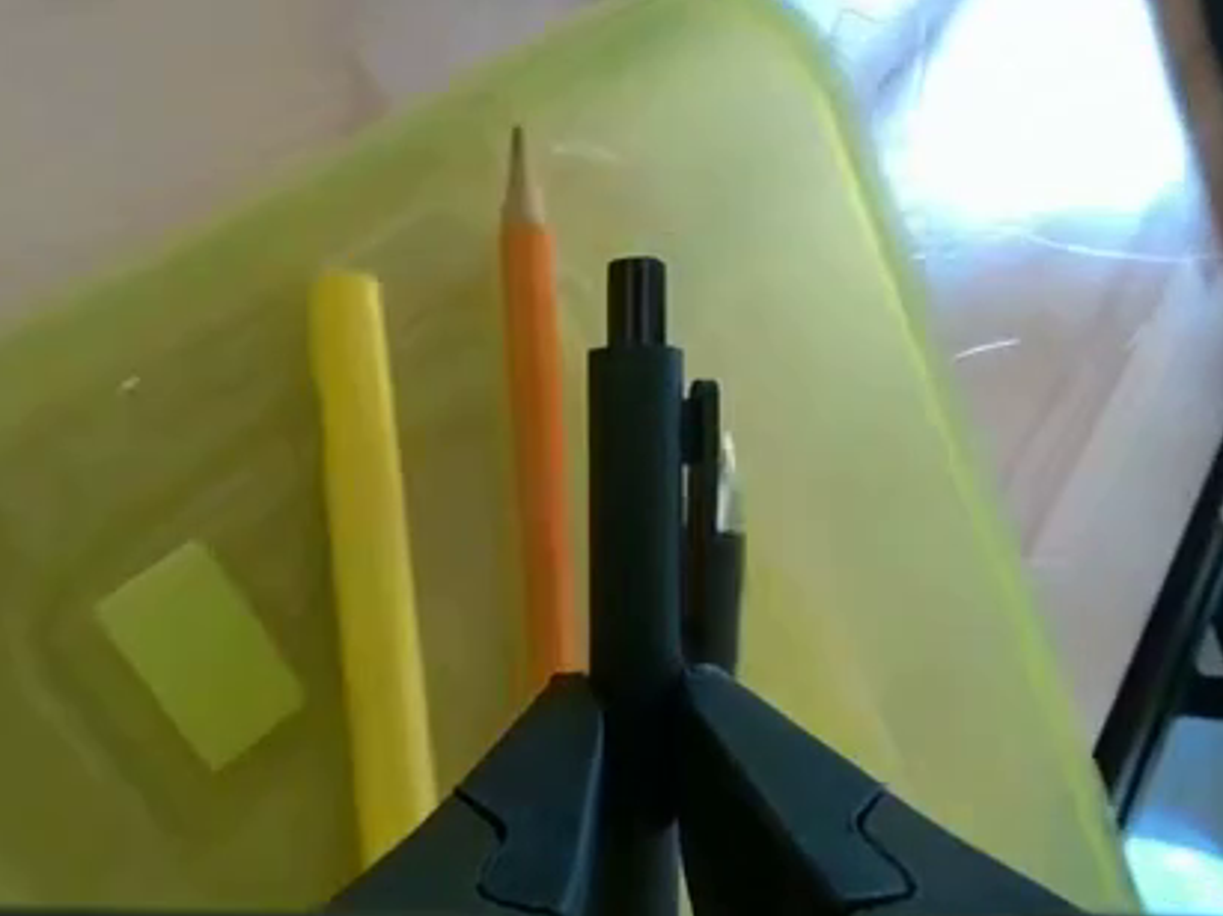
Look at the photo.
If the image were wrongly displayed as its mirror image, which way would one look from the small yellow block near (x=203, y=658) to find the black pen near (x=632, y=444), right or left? left
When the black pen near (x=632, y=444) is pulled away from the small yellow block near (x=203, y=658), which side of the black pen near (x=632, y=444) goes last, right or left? left
